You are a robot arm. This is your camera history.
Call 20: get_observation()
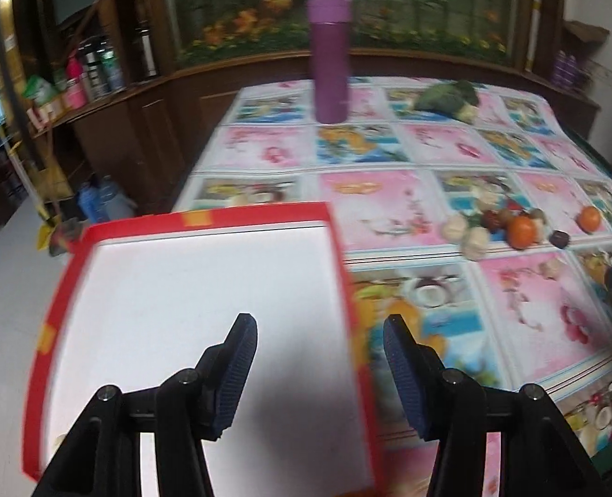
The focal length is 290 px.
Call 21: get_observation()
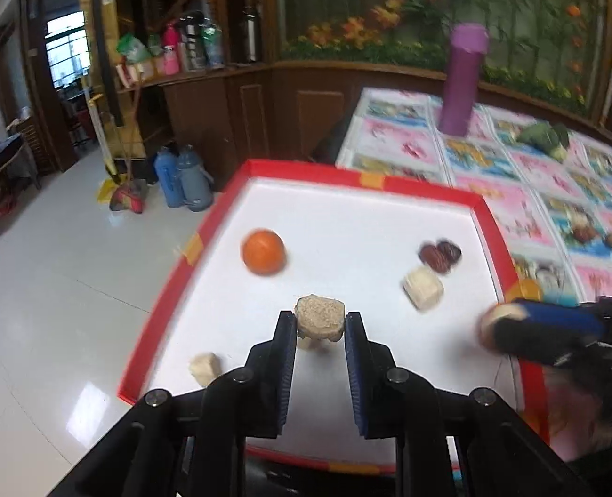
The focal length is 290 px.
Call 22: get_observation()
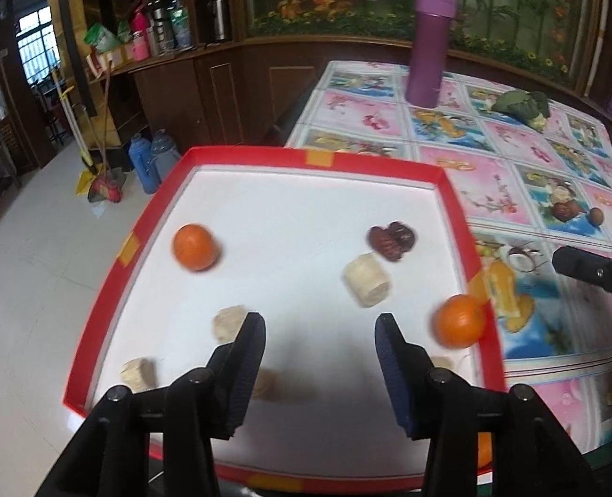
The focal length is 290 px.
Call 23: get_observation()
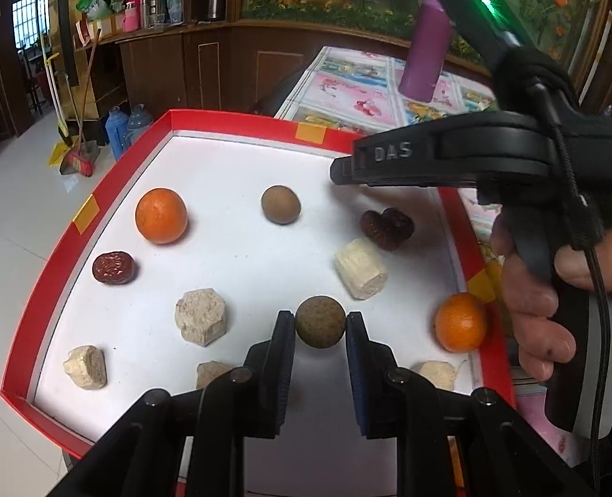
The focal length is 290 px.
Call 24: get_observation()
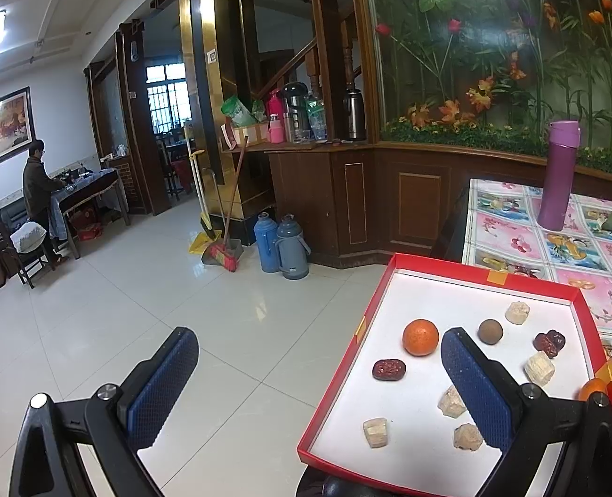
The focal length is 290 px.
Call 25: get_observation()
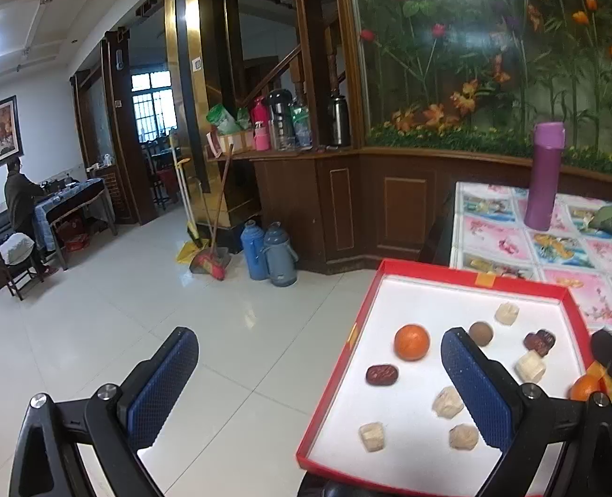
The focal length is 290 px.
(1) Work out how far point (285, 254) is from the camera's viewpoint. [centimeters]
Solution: 164.7
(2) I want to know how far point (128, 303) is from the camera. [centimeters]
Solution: 172.2
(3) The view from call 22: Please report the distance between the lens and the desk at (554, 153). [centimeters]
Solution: 34.9
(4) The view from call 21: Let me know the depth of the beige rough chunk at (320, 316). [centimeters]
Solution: 11.6
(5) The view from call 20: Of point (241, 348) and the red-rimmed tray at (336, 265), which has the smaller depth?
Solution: point (241, 348)
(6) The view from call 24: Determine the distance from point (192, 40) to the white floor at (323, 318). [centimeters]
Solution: 210.3
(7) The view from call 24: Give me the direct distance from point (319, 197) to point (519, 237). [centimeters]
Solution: 123.8
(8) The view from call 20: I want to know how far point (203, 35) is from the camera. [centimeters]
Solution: 103.6
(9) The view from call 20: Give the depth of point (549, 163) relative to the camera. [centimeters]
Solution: 34.9
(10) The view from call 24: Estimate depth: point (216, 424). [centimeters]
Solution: 93.3
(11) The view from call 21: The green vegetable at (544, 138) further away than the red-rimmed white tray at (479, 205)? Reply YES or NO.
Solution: YES
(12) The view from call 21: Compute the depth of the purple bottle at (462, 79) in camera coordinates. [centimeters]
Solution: 38.0
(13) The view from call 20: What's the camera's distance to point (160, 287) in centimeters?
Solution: 22.6
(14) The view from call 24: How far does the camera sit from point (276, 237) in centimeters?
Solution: 166.9
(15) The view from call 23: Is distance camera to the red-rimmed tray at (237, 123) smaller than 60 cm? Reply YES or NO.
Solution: YES
